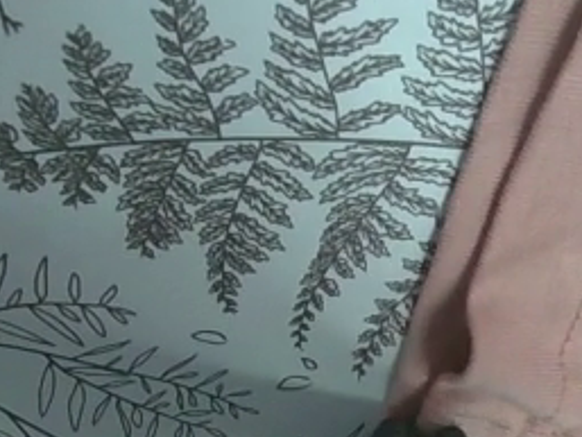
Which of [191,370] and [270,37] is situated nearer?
[270,37]

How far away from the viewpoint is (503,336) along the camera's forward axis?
136 mm

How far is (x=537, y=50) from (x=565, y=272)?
0.04 meters

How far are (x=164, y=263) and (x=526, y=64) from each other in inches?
2.11

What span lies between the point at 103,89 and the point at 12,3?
0.041ft

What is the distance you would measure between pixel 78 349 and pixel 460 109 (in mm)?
61

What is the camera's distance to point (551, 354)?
0.14 meters

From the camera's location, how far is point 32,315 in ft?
0.40

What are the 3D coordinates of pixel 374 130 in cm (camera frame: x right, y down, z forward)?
(1.1, -1.1, 11.6)

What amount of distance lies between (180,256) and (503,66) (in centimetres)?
4.9

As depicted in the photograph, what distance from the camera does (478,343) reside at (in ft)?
0.45

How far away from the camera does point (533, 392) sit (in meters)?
0.14

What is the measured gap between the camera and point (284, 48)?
0.353ft

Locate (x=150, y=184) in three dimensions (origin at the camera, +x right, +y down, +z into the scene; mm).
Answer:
(-17, -4, 114)

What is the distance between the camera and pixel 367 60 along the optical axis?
11.0cm

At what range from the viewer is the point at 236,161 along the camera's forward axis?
0.376ft

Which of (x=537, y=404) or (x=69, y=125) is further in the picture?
(x=537, y=404)

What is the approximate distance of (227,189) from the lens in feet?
0.38

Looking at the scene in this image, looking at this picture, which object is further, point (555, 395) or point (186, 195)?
point (555, 395)

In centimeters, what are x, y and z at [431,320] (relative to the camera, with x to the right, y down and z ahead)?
(2.2, 1.6, 13.5)
